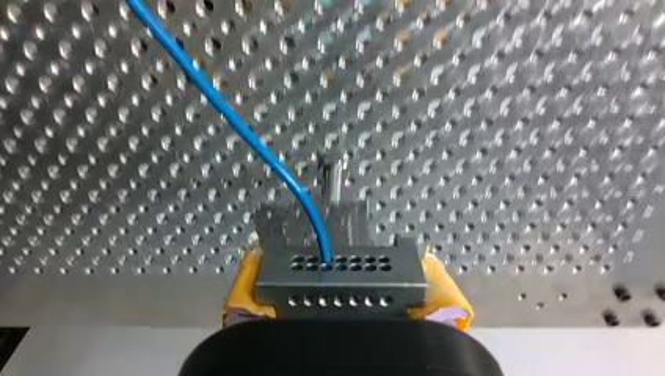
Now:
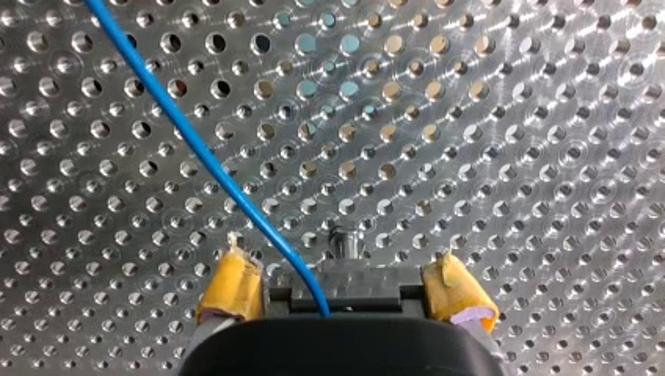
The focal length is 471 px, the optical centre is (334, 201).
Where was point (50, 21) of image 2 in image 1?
out of view
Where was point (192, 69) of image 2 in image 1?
[186, 27]
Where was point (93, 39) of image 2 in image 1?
[98, 5]
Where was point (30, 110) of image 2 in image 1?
[54, 69]
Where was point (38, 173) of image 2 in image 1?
[68, 121]
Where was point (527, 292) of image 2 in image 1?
[493, 205]
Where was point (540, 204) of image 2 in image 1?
[502, 131]
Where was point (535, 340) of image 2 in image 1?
[501, 245]
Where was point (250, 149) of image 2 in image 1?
[244, 94]
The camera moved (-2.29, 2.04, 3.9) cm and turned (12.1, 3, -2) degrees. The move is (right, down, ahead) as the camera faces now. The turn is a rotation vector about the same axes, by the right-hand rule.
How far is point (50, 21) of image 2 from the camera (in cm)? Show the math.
In image 1: out of view, so can't triangulate
Depth by eye ≈ 21.0 cm
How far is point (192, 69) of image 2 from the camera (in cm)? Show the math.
In image 1: (186, 27)
Lens distortion: small
Corrected for the turn = (186, 27) rotated by (-12.1, -3, 2) degrees = (172, 126)
Disparity in y = 126 - 69 = 57 px
Pixels from centre = 126 - 201 = -75 px
Depth = (focal length × move down - pixels from centre × move ahead) / disparity = (471 × 2.04 - (-75) × 3.9) / 57 = (960.84 - (-292.5)) / 57 = 1253.34 / 57 = 22.0 cm
